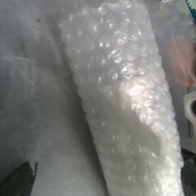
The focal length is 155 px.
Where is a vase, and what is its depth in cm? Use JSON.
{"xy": [137, 98], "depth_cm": 10.3}
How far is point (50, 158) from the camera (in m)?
0.110
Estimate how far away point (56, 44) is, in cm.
12.3
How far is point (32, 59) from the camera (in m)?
0.109
